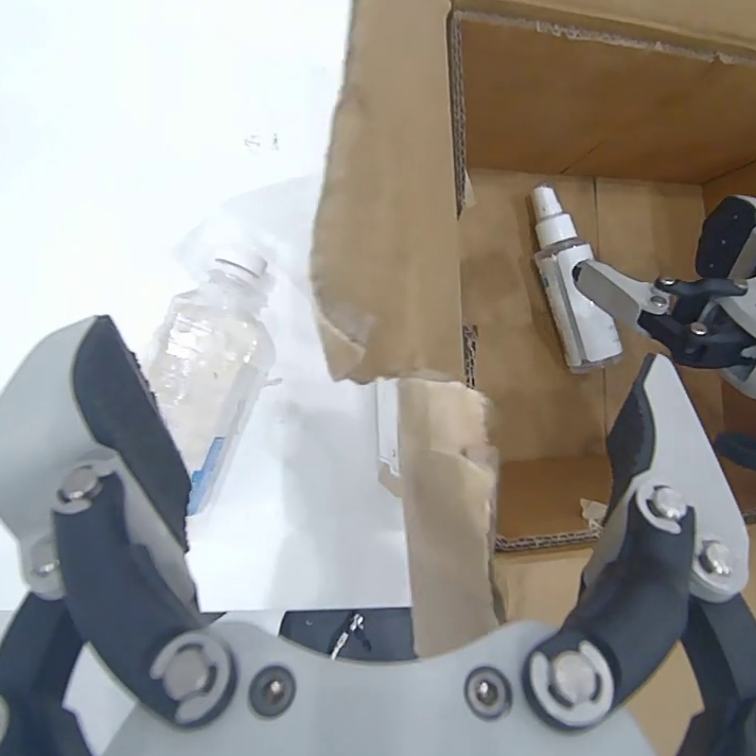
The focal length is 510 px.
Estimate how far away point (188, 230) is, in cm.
33.5
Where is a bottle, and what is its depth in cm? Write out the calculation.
Location: (589, 335)
Opposite edges: (540, 186), (598, 367)
Size in the image = √((598 − 540)² + (367 − 186)²) = 190 px
Real size ≈ 14.0 cm
Depth = focal length × real size / size in the image = 510 × 14.0 / 190 = 37.6 cm
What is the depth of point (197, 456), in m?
0.282
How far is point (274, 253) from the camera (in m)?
0.349
